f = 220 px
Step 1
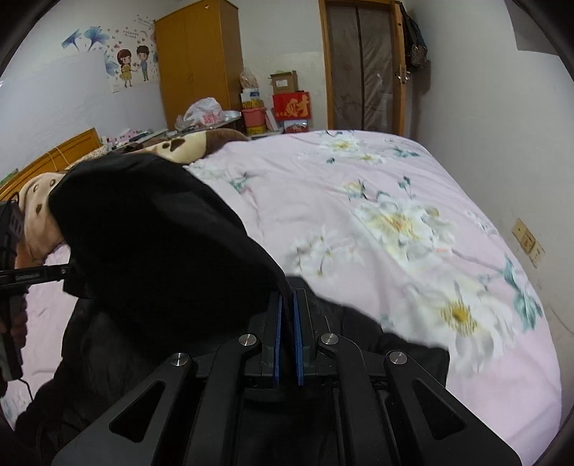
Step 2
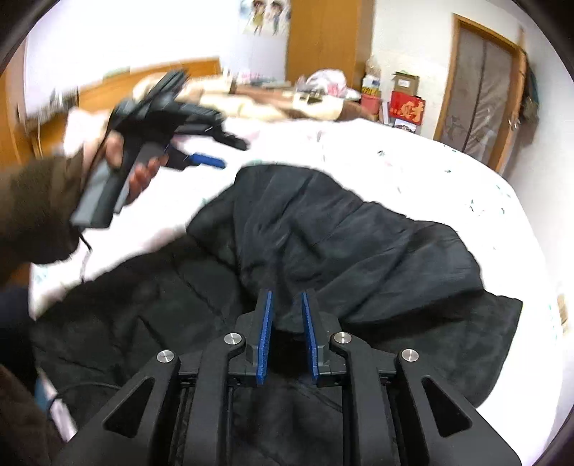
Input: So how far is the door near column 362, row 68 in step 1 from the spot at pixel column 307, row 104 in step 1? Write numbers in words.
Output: ninety-two centimetres
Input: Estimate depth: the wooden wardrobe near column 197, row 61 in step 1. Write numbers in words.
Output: one hundred fifty centimetres
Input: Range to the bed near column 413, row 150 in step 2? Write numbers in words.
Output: seventy centimetres
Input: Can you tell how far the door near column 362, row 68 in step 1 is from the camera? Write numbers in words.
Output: one hundred ninety-one centimetres
